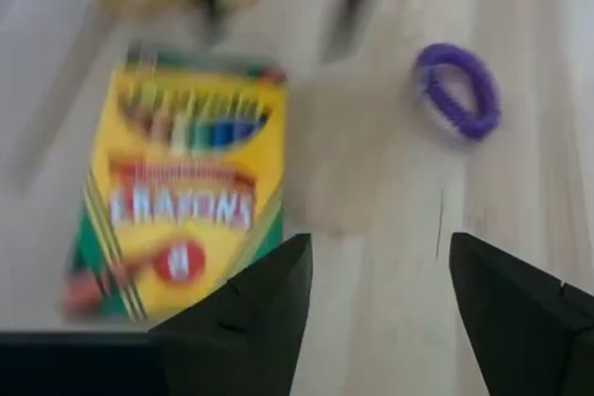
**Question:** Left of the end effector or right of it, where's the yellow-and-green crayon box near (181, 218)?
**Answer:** Left

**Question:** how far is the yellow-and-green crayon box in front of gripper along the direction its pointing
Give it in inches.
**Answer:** Around 1.2 inches

